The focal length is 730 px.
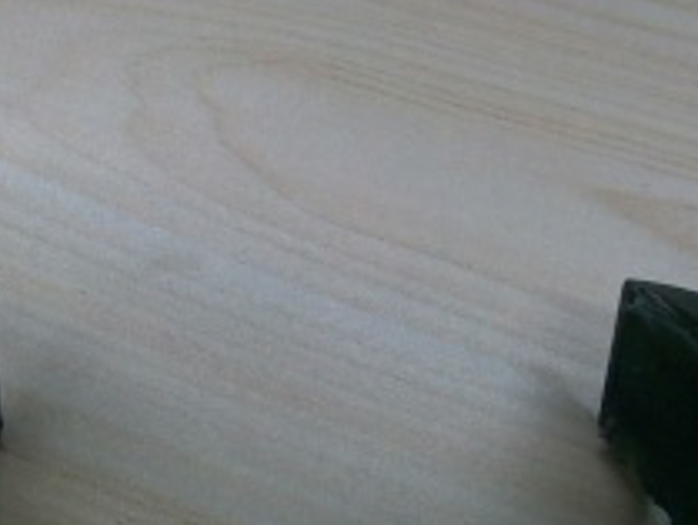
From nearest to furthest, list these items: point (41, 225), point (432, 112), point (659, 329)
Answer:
1. point (659, 329)
2. point (41, 225)
3. point (432, 112)

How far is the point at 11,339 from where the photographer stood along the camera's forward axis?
101 mm

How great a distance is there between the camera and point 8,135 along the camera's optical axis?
118 millimetres

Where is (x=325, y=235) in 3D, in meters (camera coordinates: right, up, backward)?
(-0.004, 0.004, -0.117)

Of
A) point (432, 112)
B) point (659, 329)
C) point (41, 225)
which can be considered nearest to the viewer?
point (659, 329)

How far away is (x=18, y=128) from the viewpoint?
4.66 inches

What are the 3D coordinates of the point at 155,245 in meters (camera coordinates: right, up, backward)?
(-0.031, 0.003, -0.111)

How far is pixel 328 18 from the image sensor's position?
5.54 inches

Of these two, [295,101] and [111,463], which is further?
[295,101]

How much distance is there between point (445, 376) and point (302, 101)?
5.5 centimetres

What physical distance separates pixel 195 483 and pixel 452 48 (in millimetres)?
92

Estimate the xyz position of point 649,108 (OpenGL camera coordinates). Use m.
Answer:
(0.053, 0.028, -0.140)

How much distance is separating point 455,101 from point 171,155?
52 millimetres

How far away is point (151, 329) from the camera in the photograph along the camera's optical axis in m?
0.105

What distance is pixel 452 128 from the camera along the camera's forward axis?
0.131 metres

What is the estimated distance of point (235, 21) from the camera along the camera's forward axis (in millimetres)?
137

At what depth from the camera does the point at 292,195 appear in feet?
0.392

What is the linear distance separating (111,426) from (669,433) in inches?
2.69

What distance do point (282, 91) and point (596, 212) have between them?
2.23 inches

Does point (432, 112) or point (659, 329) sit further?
point (432, 112)

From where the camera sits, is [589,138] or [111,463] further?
[589,138]

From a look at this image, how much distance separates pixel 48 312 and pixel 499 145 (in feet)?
0.263

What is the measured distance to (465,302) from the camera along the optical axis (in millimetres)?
114
